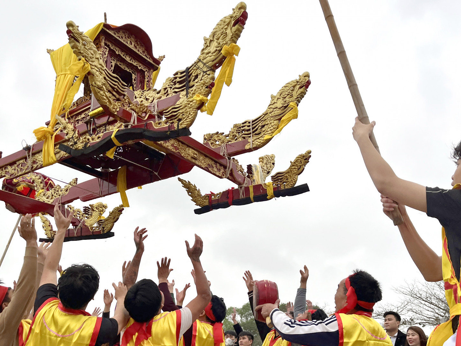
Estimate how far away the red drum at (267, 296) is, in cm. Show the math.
Opposite edges: (264, 279), (265, 322)
Actual span: about 34.4 cm
Apparent span = sqrt((265 - 264)^2 + (322 - 279)^2) = 43 px
Focal length: about 500 px
Distance = focal length * actual span / apparent span = 500 * 34.4 / 43 = 400.0 cm
